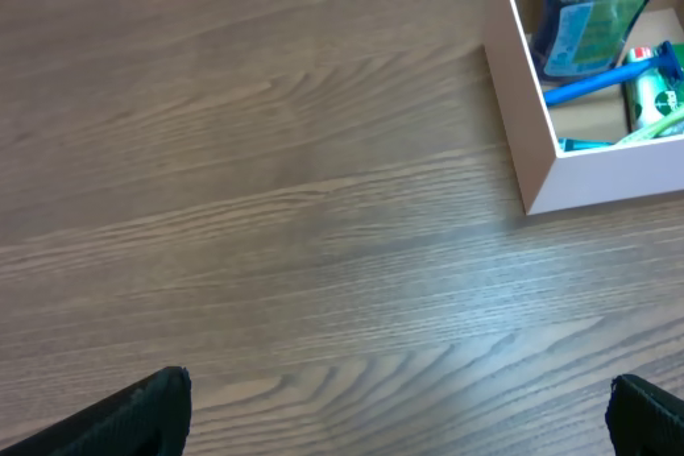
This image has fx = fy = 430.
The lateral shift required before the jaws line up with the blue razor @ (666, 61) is 21.4 centimeters right.
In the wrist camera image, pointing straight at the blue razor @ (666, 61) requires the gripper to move up.
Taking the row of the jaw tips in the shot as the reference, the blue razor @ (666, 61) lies above it.
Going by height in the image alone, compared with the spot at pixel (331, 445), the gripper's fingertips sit higher.
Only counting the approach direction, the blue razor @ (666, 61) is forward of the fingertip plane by 30.2 centimeters.
